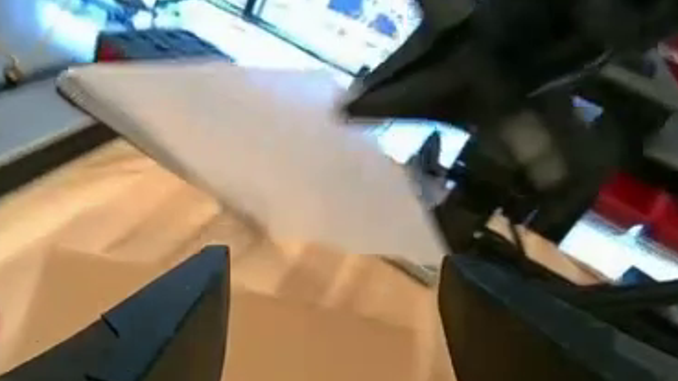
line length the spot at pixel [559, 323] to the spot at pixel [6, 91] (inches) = 85.9
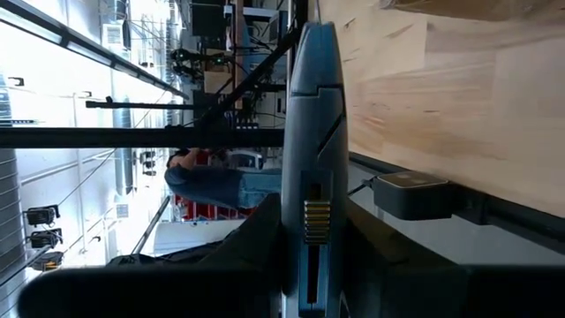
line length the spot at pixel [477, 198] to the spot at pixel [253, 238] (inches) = 7.9
